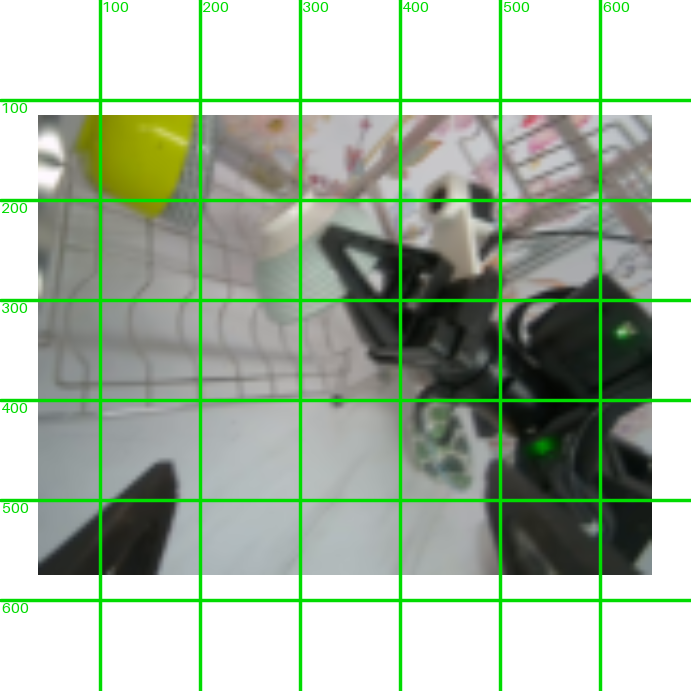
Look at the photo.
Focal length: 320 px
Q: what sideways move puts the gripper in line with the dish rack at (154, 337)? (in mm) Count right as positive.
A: -150
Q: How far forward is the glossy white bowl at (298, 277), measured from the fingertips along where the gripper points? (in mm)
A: 139
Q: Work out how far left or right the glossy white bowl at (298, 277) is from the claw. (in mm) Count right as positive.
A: -19
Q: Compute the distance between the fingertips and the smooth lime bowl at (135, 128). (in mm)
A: 216
